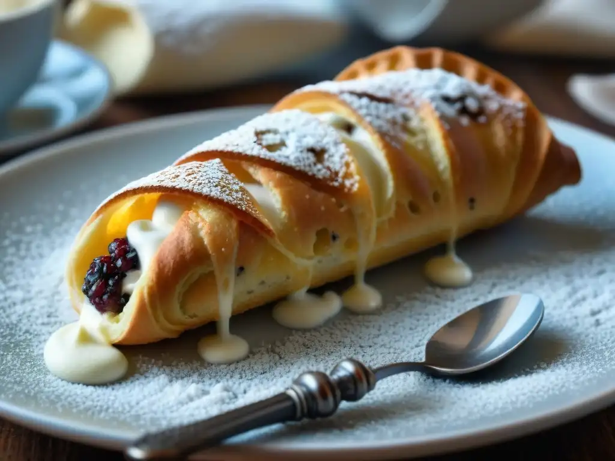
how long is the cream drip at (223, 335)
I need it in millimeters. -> about 32 mm
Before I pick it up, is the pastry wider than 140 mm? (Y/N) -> N
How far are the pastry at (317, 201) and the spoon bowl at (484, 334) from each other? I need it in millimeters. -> about 60 mm
